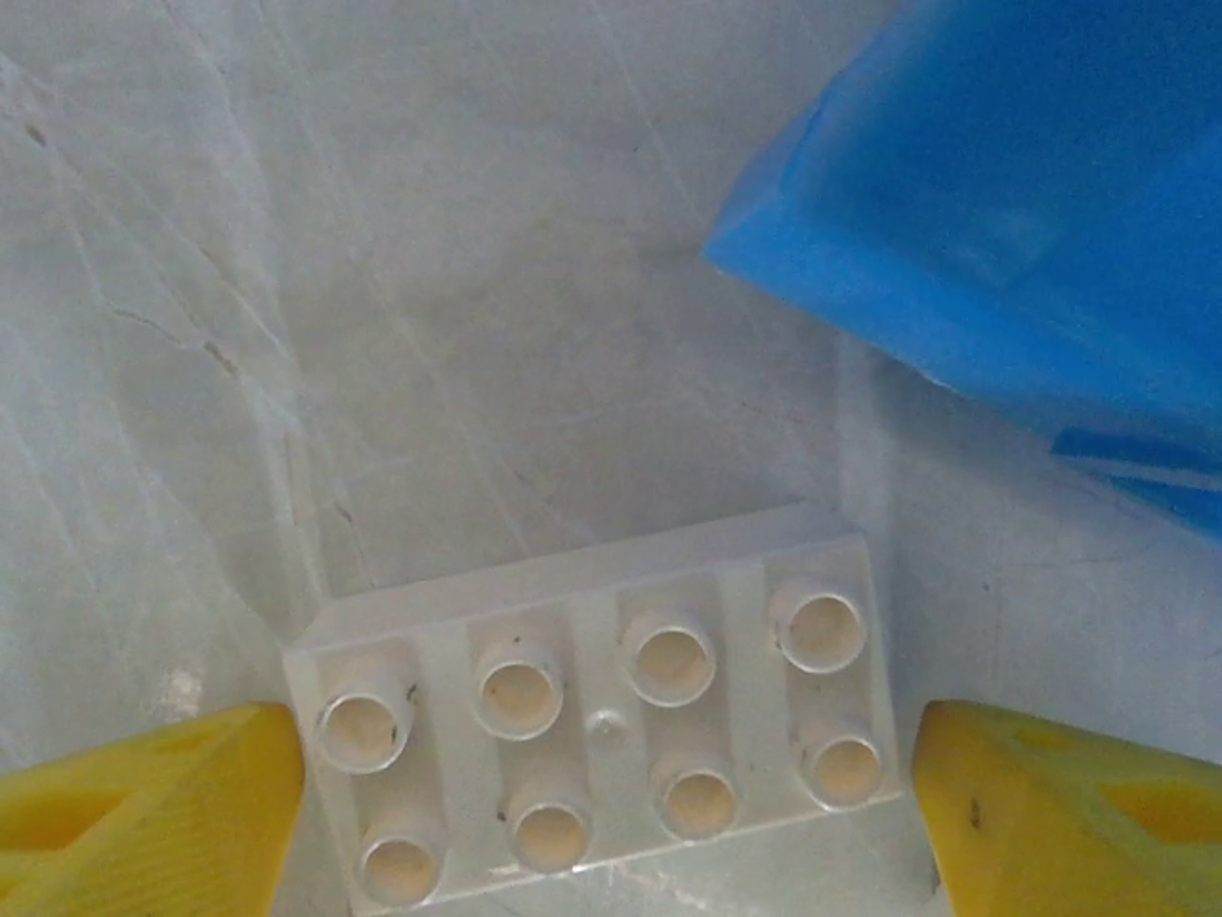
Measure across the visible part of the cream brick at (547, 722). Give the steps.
Real span: about 6.4 cm
Endpoints: (306, 773), (886, 653)
Span in the image = sqrt((886 - 306)^2 + (773 - 653)^2) = 592 px
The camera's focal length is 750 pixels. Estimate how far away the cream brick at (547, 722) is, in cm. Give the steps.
Depth = focal length * real span / span in the image = 750 * 6.4 / 592 = 8.1 cm
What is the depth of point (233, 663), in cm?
9.6
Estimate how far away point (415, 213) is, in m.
0.09
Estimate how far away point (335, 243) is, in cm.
9.0
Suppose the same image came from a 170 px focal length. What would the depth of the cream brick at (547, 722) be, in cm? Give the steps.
Depth = focal length * real span / span in the image = 170 * 6.4 / 592 = 1.8 cm
